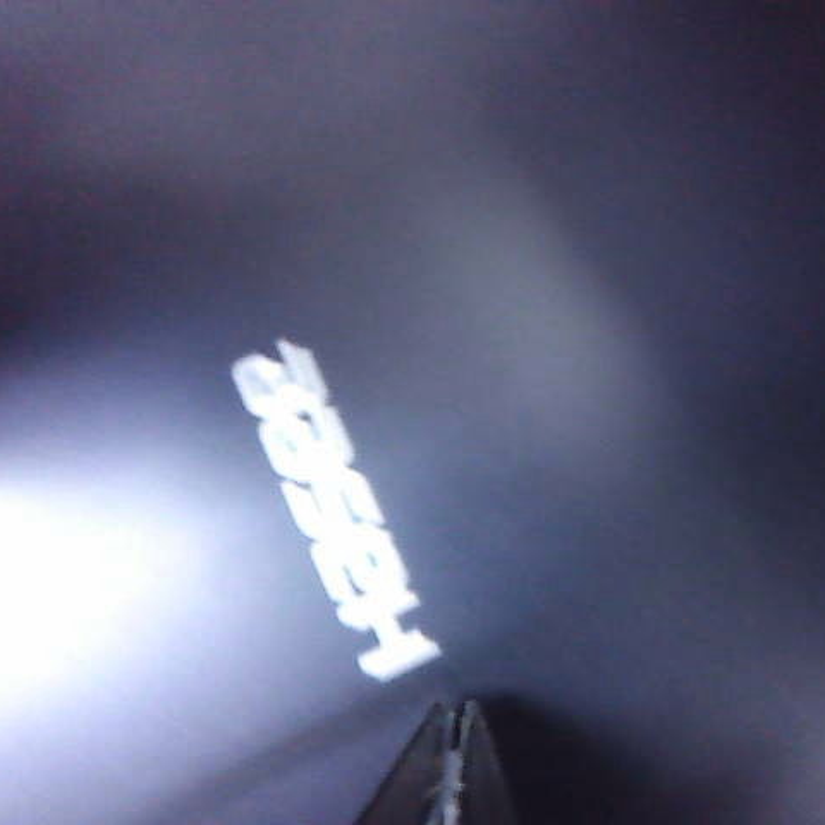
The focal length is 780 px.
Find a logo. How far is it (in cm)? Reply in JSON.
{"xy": [332, 509], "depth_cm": 11.7}
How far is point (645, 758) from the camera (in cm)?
11.2
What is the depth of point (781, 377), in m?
0.114
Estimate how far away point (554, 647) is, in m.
0.114
